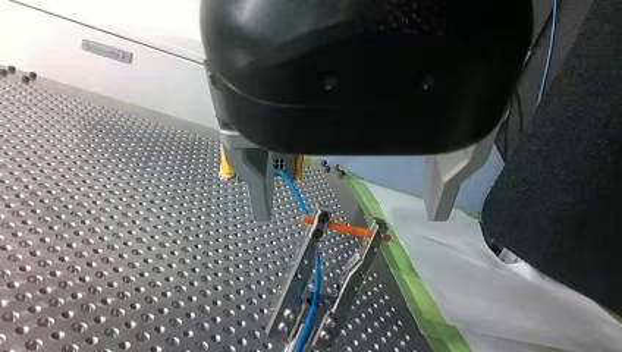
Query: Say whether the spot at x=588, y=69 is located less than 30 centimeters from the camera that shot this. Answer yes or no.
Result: no
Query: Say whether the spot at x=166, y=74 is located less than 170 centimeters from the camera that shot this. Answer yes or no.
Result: yes
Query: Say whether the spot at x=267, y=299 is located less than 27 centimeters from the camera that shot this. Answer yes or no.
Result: no
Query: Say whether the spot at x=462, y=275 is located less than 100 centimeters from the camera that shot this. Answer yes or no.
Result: yes
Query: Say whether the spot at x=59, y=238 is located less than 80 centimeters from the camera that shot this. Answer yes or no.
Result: yes
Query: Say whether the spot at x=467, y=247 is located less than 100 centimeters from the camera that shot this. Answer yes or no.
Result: yes
